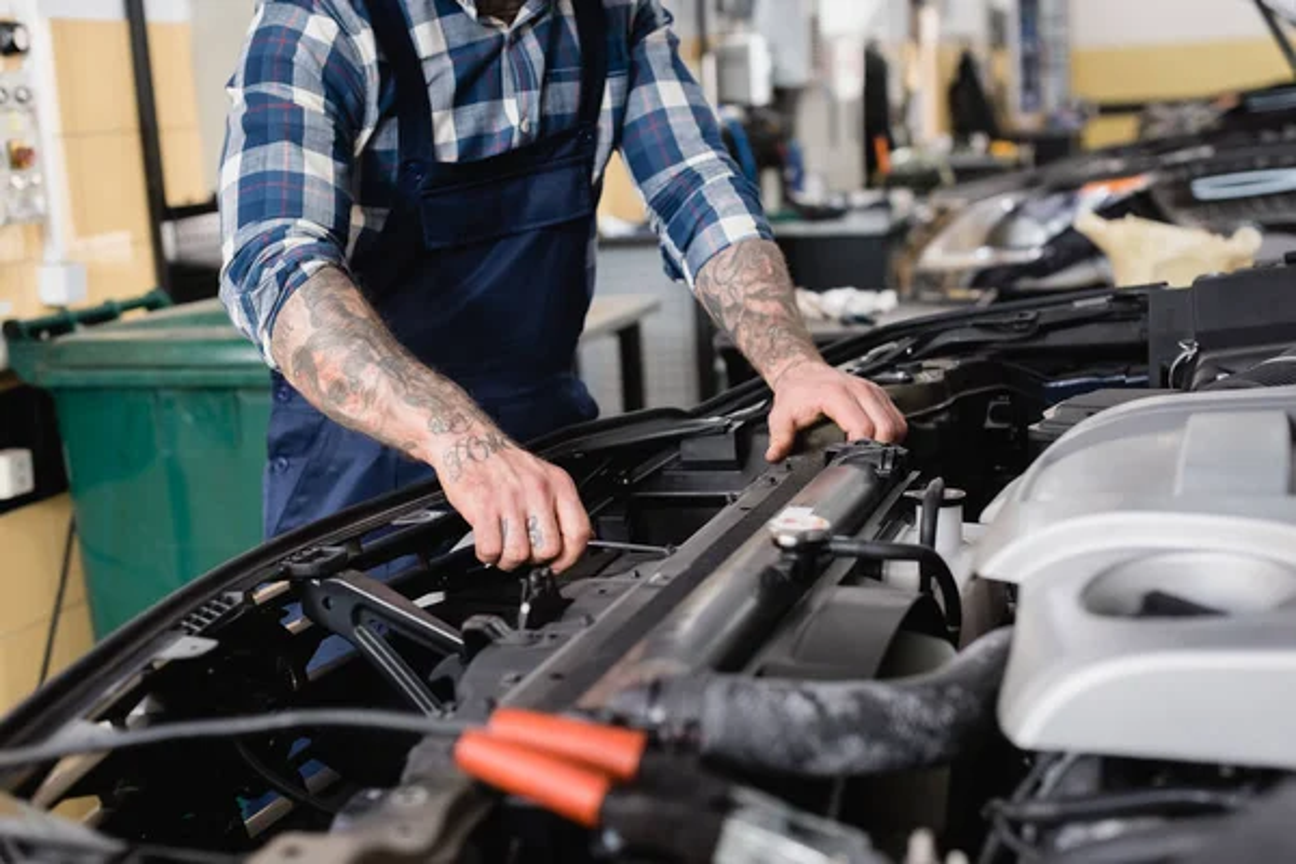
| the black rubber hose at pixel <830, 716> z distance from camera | 1.66m. |
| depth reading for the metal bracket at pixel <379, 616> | 2.12m. |
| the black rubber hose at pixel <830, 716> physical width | 0.07m. |
